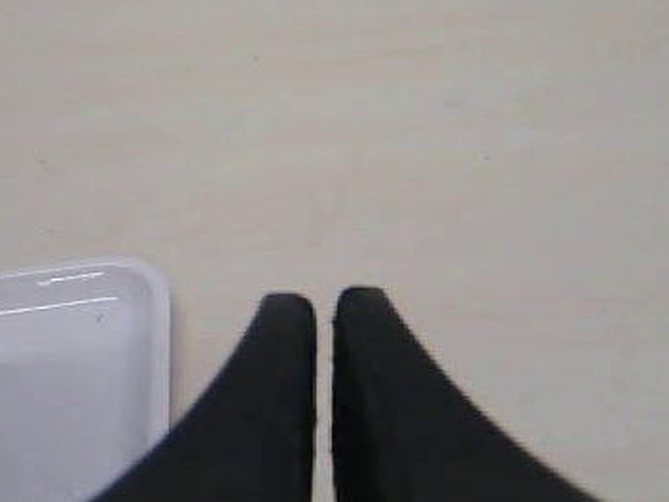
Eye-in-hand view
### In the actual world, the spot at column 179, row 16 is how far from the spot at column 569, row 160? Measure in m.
Estimated: 0.289 metres.

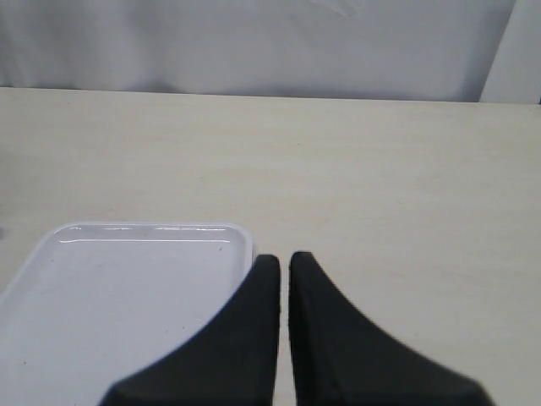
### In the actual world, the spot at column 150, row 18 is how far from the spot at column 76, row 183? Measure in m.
Estimated: 0.316 metres.

